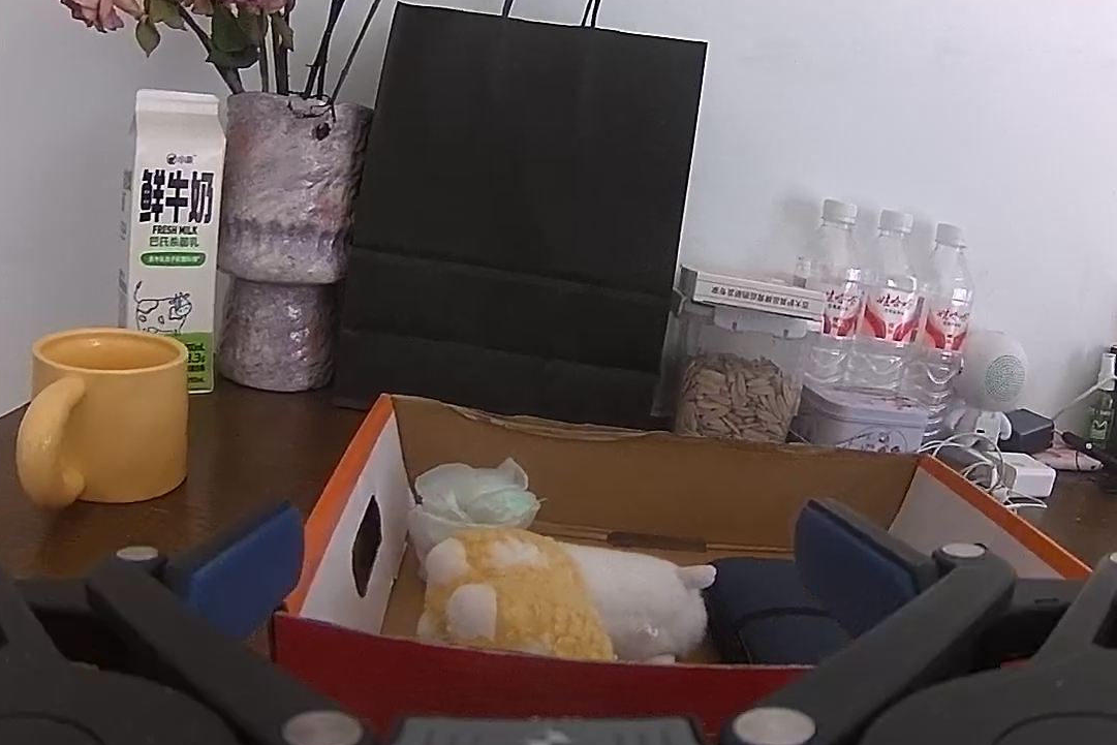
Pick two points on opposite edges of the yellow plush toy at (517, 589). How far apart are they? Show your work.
True size: about 6.1 cm
Edges: (426, 580), (591, 598)
Apparent size = sqrt((591 - 426)^2 + (598 - 580)^2) = 166 px
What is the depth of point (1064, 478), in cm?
65.2
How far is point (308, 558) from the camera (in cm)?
23.1
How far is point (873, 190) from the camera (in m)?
0.70
